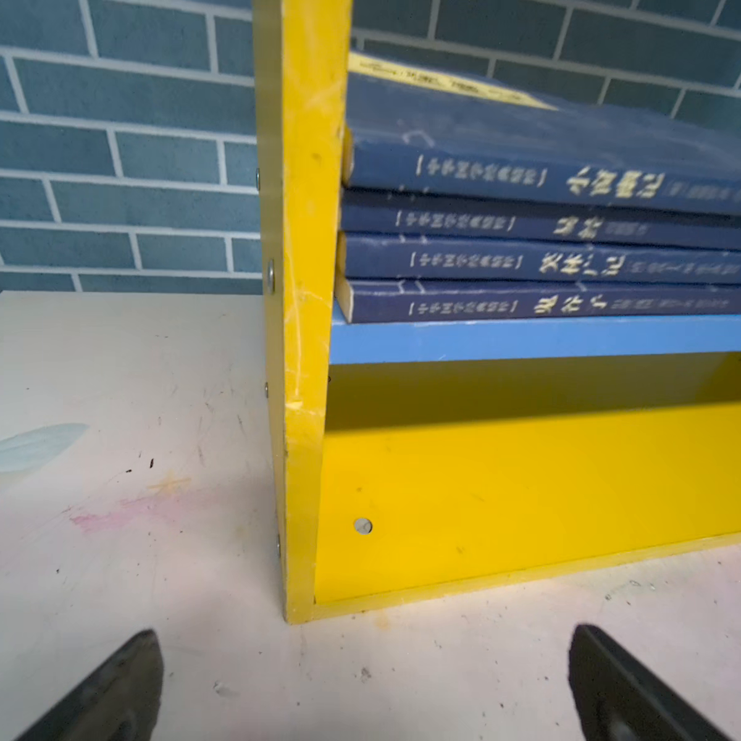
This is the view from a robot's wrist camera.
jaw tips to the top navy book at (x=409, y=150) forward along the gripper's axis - 4 cm
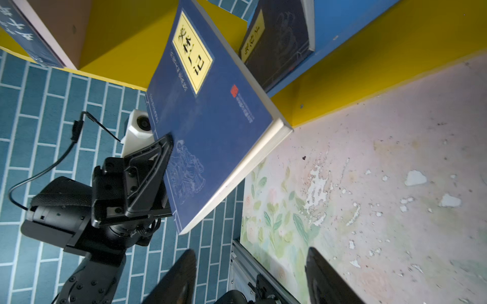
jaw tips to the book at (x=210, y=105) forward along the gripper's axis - 7 cm
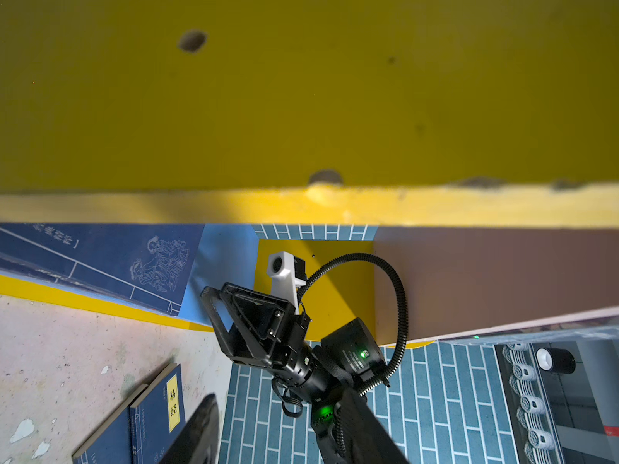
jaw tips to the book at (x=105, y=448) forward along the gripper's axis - 15 cm
